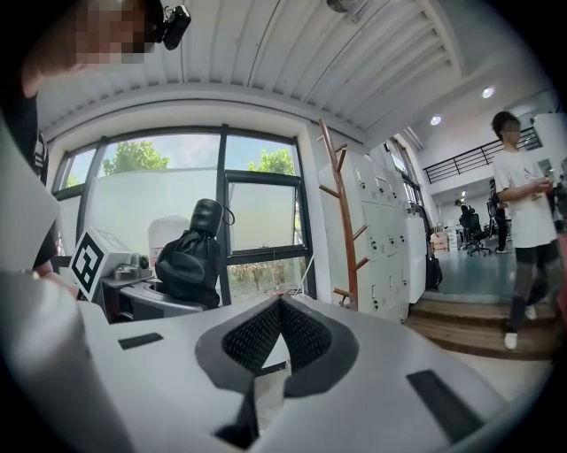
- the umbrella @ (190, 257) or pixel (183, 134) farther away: pixel (183, 134)
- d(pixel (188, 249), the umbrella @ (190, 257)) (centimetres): 1.0
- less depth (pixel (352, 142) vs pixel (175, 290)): pixel (175, 290)
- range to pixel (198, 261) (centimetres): 13.7
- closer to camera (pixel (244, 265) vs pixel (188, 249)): pixel (188, 249)
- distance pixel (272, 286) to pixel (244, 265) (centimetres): 38.1
